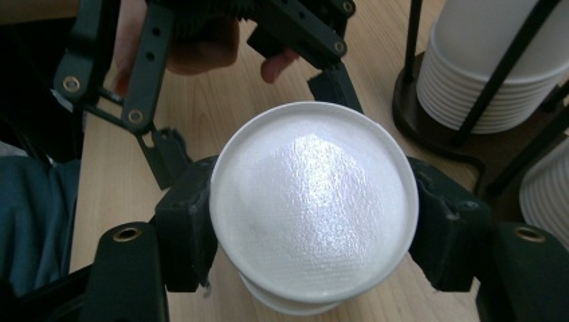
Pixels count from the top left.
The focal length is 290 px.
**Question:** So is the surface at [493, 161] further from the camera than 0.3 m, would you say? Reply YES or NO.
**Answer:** NO.

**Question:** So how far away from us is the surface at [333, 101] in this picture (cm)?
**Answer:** About 15.1 cm.

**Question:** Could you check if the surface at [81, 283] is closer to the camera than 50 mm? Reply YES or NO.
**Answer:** NO.

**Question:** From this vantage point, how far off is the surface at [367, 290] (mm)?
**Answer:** I'd estimate 69 mm.

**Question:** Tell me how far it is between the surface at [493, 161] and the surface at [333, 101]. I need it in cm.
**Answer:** Straight line: 11.7 cm.

